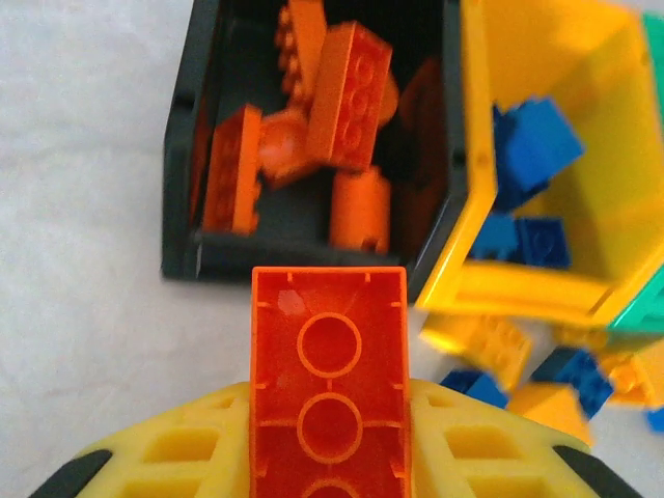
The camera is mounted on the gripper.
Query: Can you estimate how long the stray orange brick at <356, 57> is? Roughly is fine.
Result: I make the stray orange brick at <356, 57> about 7 cm.
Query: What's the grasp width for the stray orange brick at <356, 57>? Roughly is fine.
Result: Best guess: 3 cm.
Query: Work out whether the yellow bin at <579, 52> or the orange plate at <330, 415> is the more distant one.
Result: The yellow bin sits farther back.
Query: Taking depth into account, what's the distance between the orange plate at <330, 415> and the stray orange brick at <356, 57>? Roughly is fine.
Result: My estimate is 18 cm.
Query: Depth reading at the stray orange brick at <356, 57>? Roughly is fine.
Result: 20 cm, roughly.
